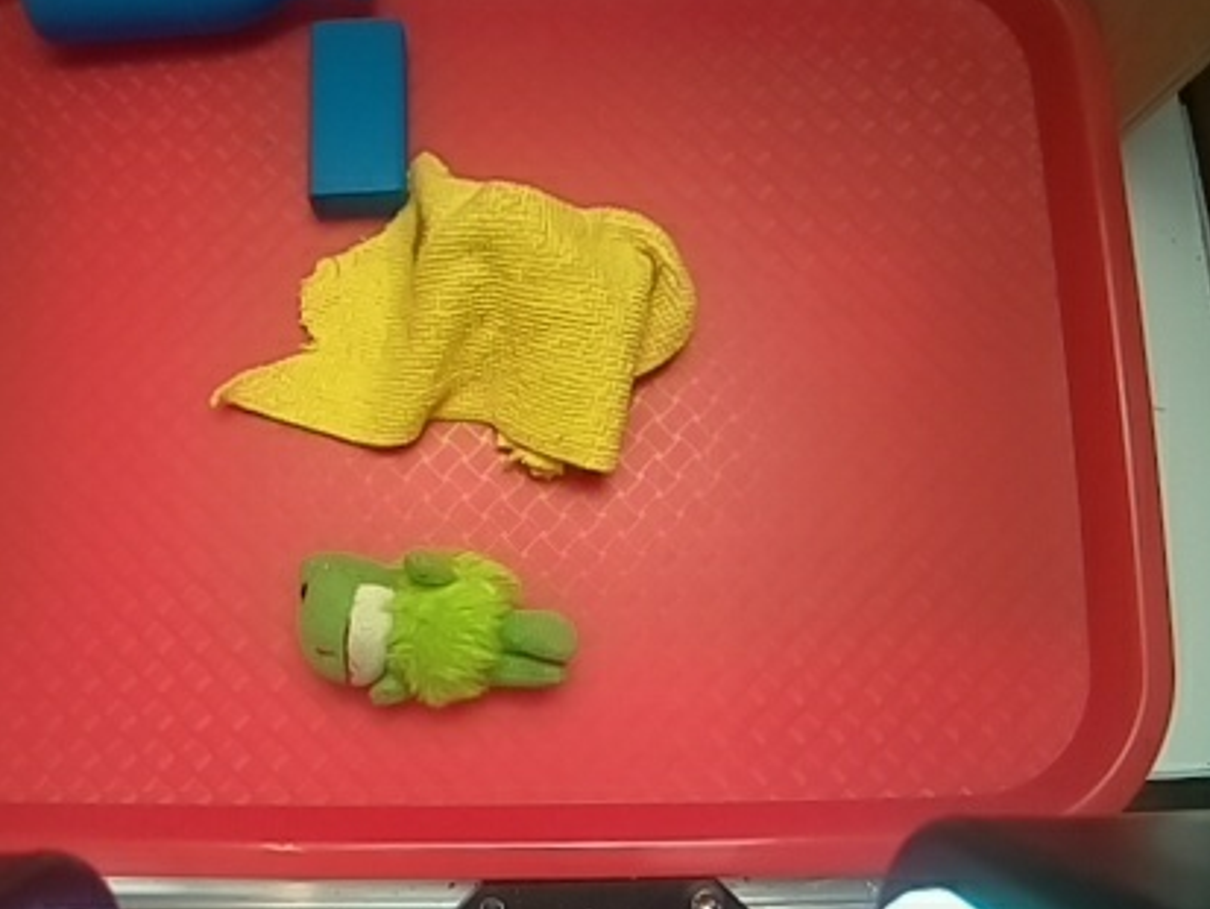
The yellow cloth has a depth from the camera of 28.9 cm.
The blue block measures 3.1 cm across.
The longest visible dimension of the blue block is 6.6 cm.
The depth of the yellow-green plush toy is 28.2 cm.
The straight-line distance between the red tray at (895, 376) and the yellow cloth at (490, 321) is 13.0 cm.
